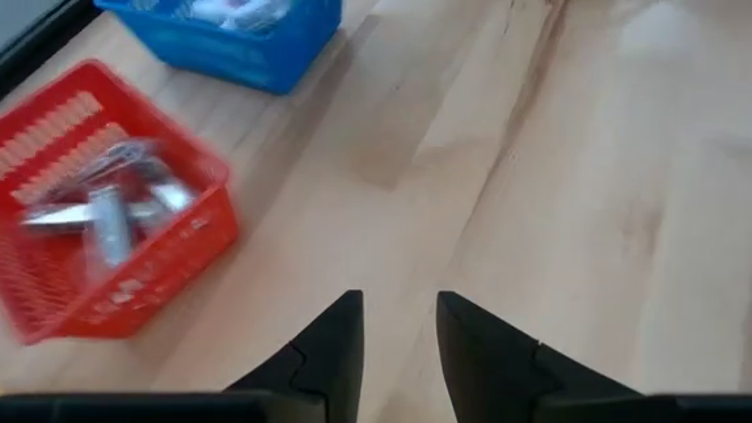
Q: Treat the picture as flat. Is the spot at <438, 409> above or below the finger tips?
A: below
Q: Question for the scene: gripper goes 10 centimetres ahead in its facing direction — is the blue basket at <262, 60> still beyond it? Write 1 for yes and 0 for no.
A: 1
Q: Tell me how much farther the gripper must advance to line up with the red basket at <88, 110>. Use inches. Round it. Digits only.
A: 7
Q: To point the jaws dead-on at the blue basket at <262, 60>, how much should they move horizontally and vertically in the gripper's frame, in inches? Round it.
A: 3 to the left, 3 up
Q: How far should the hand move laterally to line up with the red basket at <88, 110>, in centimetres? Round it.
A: 19 to the left
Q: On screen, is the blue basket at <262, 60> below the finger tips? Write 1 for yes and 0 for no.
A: 0
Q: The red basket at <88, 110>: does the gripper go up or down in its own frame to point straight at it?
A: up
